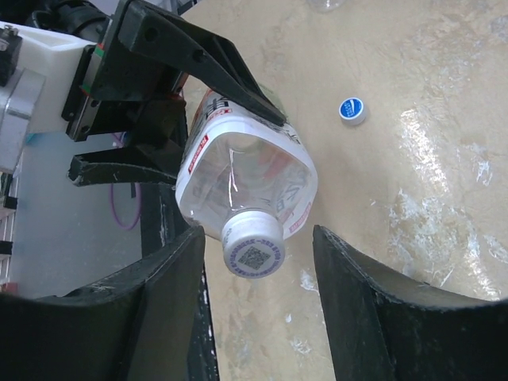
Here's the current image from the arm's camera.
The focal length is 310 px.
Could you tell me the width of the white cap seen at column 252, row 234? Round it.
about 3cm

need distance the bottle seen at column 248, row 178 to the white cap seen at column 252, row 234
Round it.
about 4cm

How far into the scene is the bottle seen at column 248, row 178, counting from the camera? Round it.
about 17cm

